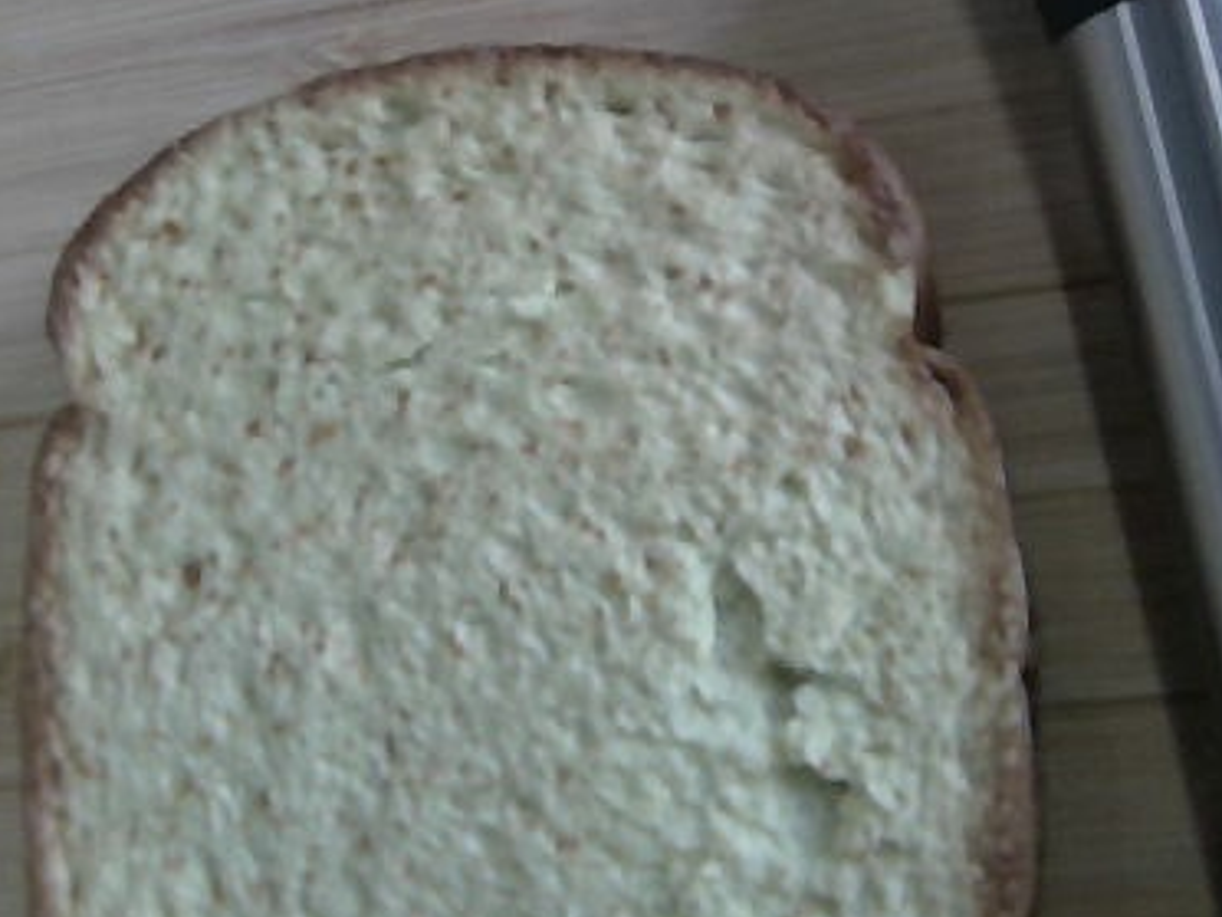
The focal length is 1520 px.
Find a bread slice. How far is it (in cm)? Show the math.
Pixel: (523, 606)
Opposite edges: (35, 550), (1011, 541)
Span in pixels = √((1011 - 35)² + (550 - 541)²) = 976 px
Real span ≈ 10.9 cm
Depth = focal length · real span / span in pixels = 1520 · 10.9 / 976 = 17.0 cm
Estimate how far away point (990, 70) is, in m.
0.177
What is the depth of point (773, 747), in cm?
15.3
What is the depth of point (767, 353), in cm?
15.9
